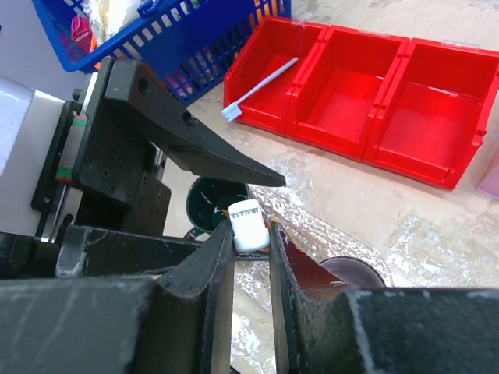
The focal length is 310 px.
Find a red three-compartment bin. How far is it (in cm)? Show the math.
Pixel: (415, 107)
Endpoints: (340, 153), (376, 34)
Size in the image = √((376 − 340)² + (153 − 34)²) = 124 px
True size ≈ 18.2 cm
Distance from the camera = focal length × true size / size in the image = 310 × 18.2 / 124 = 45.5 cm
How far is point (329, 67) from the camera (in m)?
0.506
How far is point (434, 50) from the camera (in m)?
0.414
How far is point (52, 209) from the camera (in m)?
0.128
